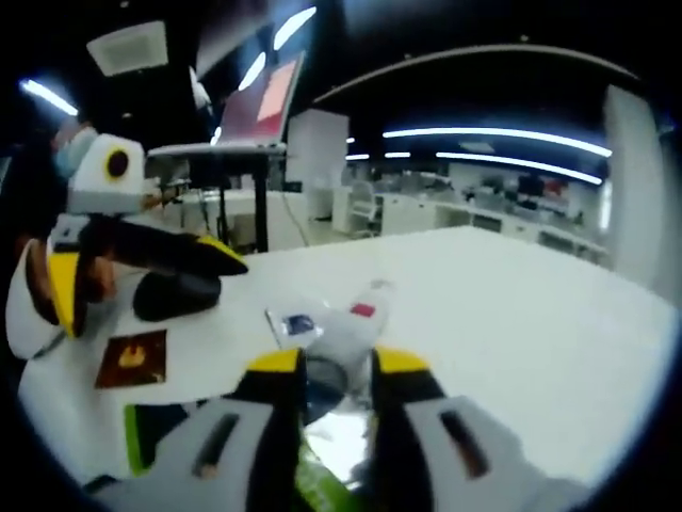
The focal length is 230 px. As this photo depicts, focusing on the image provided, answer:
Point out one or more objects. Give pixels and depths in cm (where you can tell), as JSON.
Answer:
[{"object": "laptop", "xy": [261, 107], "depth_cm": 42.0}, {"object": "brown sachet", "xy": [133, 360]}]

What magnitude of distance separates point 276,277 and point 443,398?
24.5 cm

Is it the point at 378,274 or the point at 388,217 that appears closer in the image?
the point at 378,274

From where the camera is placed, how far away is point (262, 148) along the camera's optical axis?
0.356 metres

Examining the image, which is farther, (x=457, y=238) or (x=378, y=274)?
(x=457, y=238)

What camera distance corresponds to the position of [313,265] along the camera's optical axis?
32.5 cm

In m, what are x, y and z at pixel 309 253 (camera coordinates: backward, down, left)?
(-0.375, 0.000, 0.050)

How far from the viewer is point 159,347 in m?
0.122

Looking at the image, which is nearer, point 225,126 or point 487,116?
point 225,126

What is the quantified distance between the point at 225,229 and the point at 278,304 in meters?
1.308

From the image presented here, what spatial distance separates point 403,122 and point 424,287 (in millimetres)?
5010

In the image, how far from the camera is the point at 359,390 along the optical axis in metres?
0.115

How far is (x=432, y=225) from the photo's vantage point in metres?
2.348

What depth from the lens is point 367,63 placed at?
2.456 meters

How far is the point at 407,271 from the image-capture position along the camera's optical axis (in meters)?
0.317

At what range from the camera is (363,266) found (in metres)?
0.331

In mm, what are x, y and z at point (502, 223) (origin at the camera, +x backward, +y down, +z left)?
(-1756, -292, -1602)

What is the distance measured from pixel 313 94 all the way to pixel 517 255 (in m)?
4.503
